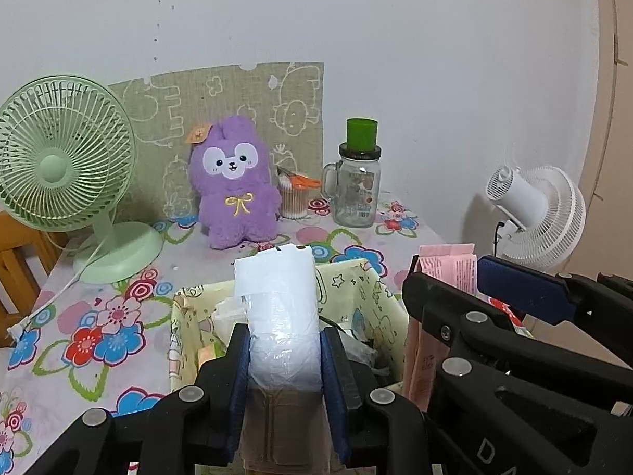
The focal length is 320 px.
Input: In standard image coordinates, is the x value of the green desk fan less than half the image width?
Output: yes
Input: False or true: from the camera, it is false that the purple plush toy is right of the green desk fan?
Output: false
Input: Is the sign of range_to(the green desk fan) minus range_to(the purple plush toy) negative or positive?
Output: negative
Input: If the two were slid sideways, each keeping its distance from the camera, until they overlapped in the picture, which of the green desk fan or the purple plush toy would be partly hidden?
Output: the purple plush toy
